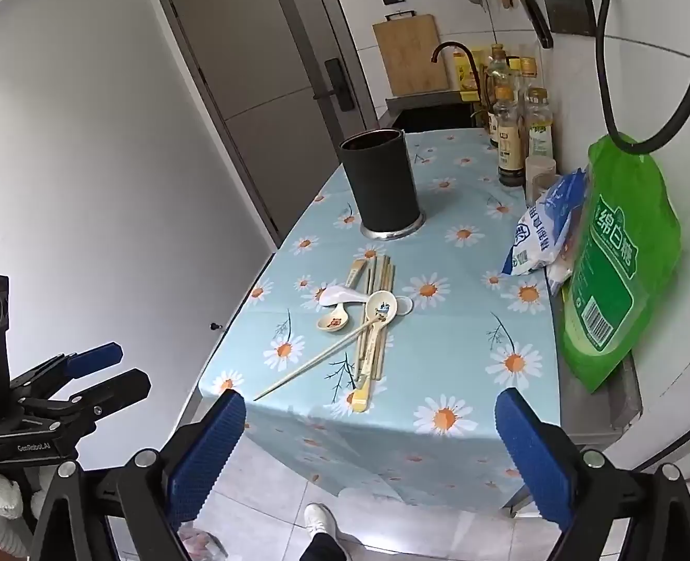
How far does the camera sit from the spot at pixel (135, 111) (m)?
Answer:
Approximately 1.189 m.
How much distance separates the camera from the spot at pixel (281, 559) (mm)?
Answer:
Looks like 859 mm.
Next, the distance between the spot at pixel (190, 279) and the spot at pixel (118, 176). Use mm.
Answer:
Somewhere around 703 mm.
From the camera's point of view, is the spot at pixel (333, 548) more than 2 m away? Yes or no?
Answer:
No.
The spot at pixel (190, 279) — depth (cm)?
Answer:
Its depth is about 162.2 cm.
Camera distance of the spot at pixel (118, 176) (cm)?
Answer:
117.0 cm from the camera.
